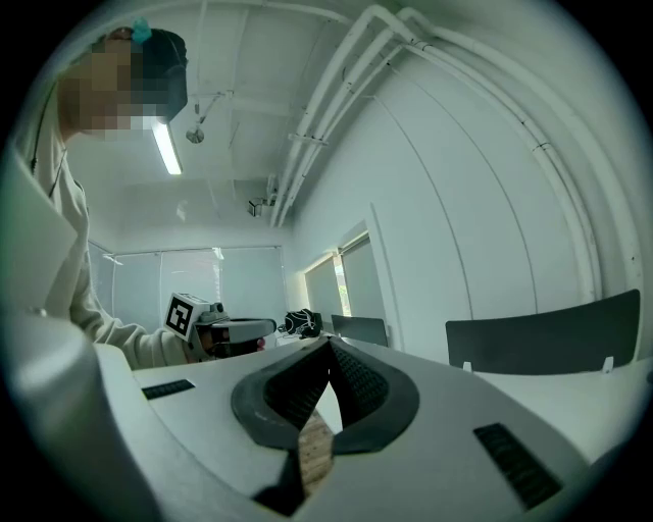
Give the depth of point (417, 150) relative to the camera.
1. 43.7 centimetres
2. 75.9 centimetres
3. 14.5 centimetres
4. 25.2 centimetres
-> 2.
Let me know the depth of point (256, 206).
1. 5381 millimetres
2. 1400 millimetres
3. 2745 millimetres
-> 3.
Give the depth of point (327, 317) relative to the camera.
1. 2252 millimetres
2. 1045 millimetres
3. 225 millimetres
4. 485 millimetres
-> 1.
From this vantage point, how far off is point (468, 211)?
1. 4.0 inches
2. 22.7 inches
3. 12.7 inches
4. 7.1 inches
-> 2.
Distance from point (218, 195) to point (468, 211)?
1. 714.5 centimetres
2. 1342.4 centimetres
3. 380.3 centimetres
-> 3.
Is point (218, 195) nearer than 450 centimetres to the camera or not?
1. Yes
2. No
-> 1.
